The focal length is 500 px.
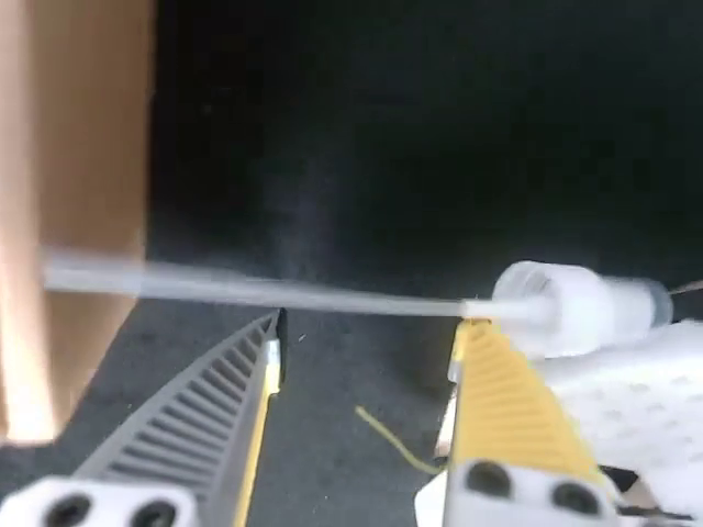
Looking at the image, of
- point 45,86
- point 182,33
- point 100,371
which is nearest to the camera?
point 45,86

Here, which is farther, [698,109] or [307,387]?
[307,387]

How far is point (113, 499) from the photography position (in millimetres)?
71

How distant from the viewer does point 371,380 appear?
161mm

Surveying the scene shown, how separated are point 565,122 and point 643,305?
0.177 ft

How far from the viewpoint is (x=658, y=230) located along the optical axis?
0.451 ft

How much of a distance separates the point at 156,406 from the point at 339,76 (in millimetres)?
86

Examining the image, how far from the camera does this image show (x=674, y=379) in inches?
5.42

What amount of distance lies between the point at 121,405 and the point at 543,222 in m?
0.145

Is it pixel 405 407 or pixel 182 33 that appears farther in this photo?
pixel 405 407

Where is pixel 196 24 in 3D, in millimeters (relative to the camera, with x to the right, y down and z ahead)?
(-34, -56, 120)

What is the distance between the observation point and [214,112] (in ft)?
0.421

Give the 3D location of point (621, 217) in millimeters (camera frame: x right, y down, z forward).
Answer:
(77, -11, 137)

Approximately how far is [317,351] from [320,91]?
0.255ft

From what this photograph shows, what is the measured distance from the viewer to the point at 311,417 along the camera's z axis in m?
0.168

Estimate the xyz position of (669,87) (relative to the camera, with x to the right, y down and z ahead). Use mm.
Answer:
(81, -42, 122)

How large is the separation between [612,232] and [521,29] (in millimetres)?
61

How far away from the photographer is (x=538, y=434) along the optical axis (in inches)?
3.53

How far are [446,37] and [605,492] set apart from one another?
9.9cm

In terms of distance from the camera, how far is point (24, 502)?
0.230 feet

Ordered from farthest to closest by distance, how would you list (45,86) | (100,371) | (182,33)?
(100,371) → (182,33) → (45,86)

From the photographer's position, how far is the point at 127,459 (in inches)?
3.22

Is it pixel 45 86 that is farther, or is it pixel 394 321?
pixel 394 321
